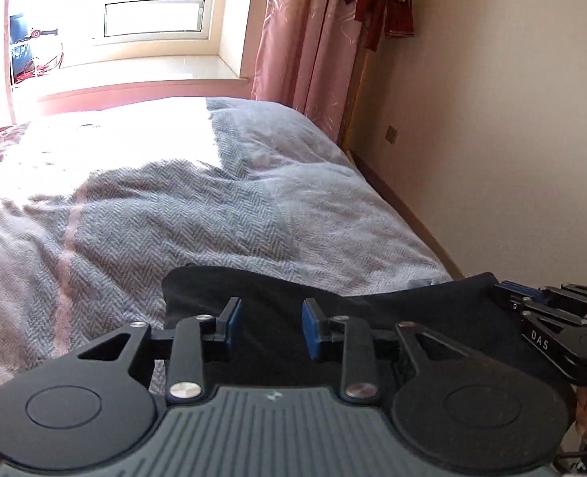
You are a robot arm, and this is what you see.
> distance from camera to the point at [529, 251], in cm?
88.4cm
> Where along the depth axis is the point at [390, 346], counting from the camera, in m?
0.092m
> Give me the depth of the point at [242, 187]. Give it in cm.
49.4cm
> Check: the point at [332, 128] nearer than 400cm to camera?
yes
